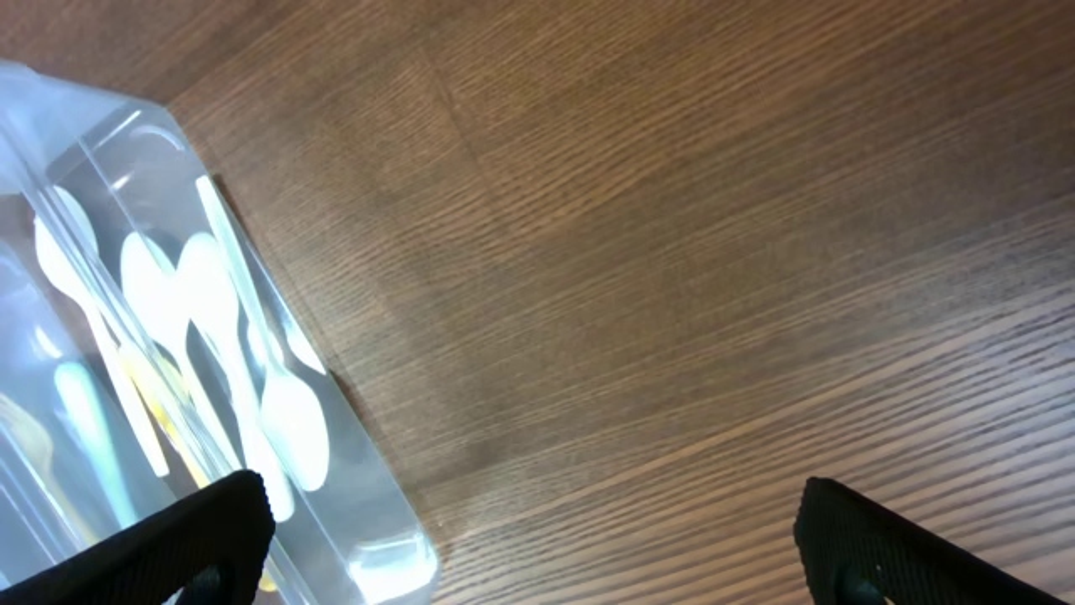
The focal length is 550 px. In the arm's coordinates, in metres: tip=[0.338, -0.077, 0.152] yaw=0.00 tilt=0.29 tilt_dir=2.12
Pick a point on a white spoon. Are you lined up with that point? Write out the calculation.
White spoon: at (207, 291)
Going straight down, the gripper lands at: (588, 314)
Offset right in the picture ≈ -0.199 m
Offset up in the picture ≈ 0.004 m
Picture right, in the arm's axes = (cos(yaw), sin(yaw)) = (cos(0.00), sin(0.00)) = (1.000, 0.000)
Picture up, in the arm's axes = (-sin(yaw), cos(yaw)) = (0.000, 1.000)
Move = offset right * picture right + offset up * picture up = -0.199 * (1.000, 0.000) + 0.004 * (0.000, 1.000) = (-0.199, 0.004) m
Goal = tip + move = (0.338, -0.077) + (-0.199, 0.004) = (0.139, -0.073) m
Length of the move = sqrt((-0.199)^2 + 0.004^2) = 0.199 m
Lined up (within 0.02 m)? 0.199 >= 0.02, so no
